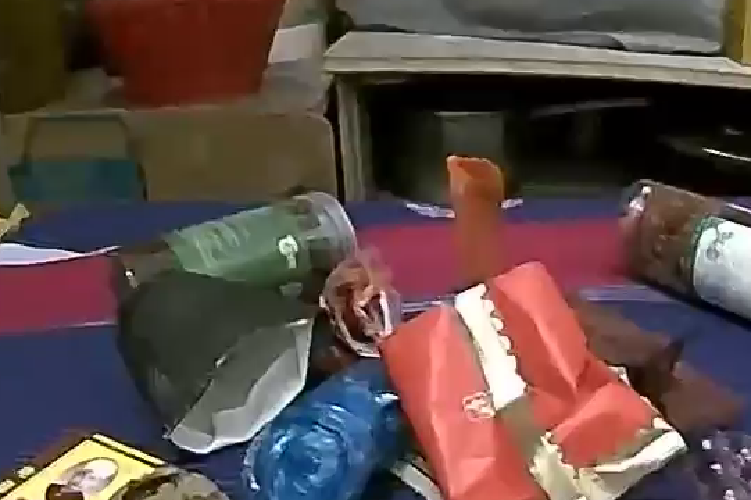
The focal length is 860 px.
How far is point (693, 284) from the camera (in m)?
0.43
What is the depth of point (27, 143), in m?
0.84
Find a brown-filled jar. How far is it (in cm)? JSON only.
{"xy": [732, 257], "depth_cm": 41.0}
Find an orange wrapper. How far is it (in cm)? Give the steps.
Location: (530, 434)
Edges: (429, 464), (596, 357)
Size in pixels = √((596 − 429)² + (464 − 357)²) = 198 px
True size ≈ 6.9 cm
Distance from the camera = focal length × true size ÷ size in pixels = 860 × 6.9 ÷ 198 = 30.0 cm
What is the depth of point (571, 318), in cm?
30.2
